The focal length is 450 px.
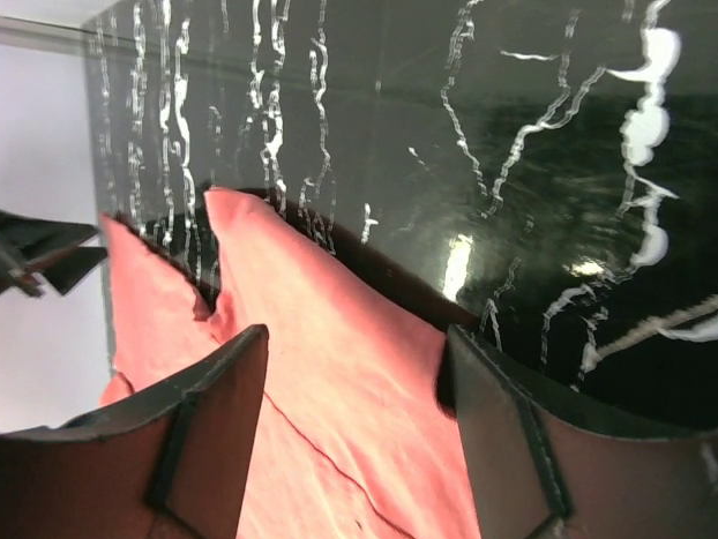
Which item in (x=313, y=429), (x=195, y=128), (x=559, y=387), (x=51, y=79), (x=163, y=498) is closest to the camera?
(x=163, y=498)

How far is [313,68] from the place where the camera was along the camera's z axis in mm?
197

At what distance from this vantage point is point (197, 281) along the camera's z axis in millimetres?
345

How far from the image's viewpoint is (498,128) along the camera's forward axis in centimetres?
13.0

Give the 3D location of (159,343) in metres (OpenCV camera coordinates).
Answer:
(-0.198, 0.073, 0.447)

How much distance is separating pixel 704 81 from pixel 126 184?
1.672ft

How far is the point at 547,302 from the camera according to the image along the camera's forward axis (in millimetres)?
125

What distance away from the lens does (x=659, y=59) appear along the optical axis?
98 mm

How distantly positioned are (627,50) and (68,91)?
0.716m

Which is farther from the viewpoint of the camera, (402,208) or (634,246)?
(402,208)

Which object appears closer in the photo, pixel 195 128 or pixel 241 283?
pixel 241 283

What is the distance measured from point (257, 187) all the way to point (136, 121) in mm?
249

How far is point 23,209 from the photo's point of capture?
2.053 feet

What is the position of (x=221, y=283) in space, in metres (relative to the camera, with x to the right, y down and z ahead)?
(-0.090, 0.009, 0.296)

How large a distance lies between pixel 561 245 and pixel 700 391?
0.045 metres

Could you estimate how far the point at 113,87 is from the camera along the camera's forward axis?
0.478 meters

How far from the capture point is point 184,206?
34.7 cm

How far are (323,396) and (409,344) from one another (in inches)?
3.15

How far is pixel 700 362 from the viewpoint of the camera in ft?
0.322

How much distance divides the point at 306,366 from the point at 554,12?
16.9 centimetres

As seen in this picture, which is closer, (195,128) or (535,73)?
(535,73)

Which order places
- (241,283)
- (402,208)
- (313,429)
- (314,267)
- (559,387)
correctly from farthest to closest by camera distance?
(241,283), (313,429), (314,267), (402,208), (559,387)

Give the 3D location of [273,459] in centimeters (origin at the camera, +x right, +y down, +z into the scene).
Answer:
(-5.2, 11.5, 27.0)
